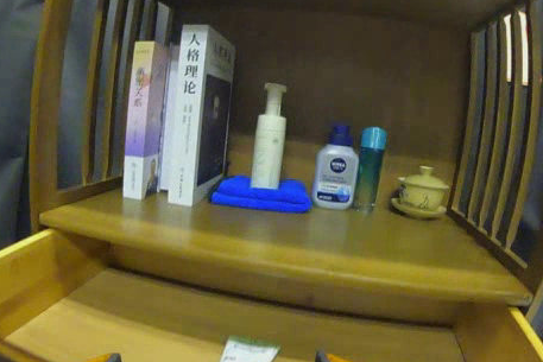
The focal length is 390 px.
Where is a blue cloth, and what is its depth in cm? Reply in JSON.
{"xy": [285, 199], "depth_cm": 52.6}
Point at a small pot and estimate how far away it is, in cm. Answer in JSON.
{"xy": [423, 188], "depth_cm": 52.6}
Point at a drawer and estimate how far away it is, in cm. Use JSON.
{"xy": [43, 309], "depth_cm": 40.9}
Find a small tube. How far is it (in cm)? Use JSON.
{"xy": [248, 356], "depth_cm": 36.0}
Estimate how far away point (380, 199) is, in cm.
63.3
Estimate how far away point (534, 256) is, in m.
0.286
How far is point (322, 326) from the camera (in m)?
0.422
